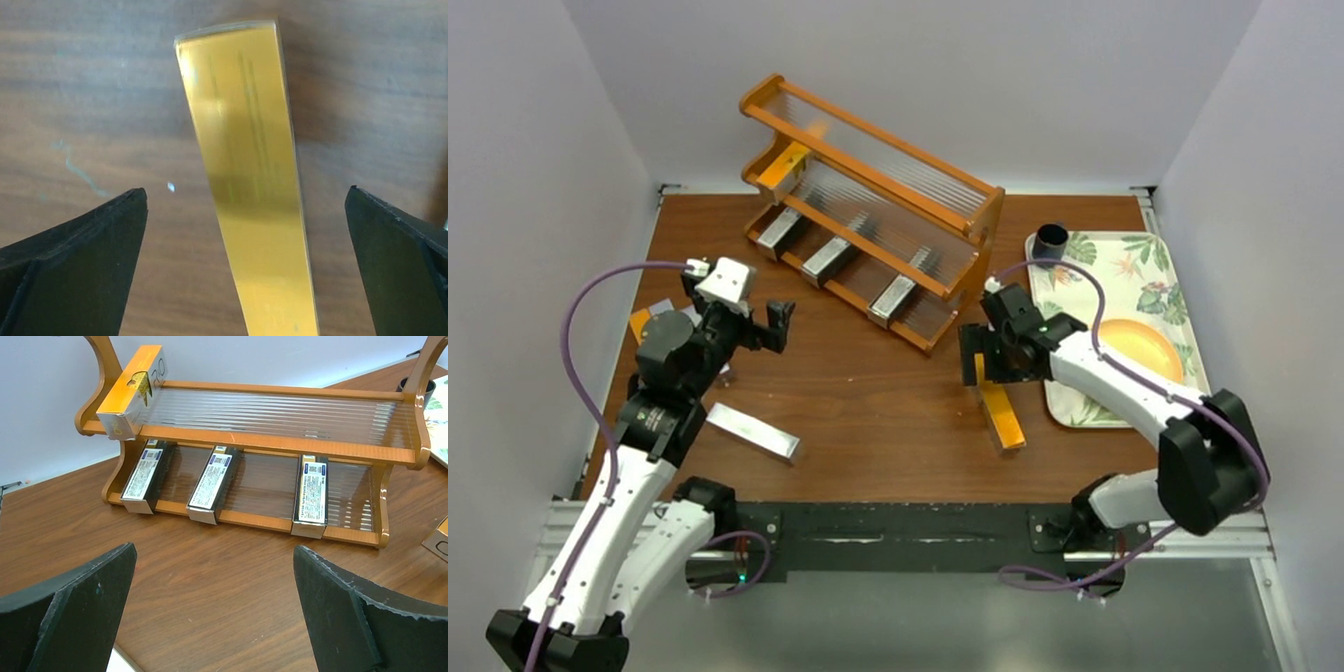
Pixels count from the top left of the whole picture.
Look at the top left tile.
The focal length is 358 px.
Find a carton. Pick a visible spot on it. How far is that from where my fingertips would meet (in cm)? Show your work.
Where the fingertips would meet: at (245, 196), depth ~ 14.9 cm
Carton: at (251, 202), depth ~ 16.1 cm
Forward = object depth - fingertip depth = 16.1 - 14.9 = 1.2 cm
Right of the fingertips ~ 0.2 cm
Down from the fingertips ~ 0.4 cm
Distance = sqrt(forward**2 + right**2 + down**2) = sqrt(1.2**2 + 0.2**2 + 0.4**2) = 1.3 cm
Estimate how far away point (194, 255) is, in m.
0.243
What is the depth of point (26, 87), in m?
0.203
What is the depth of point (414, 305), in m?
0.087
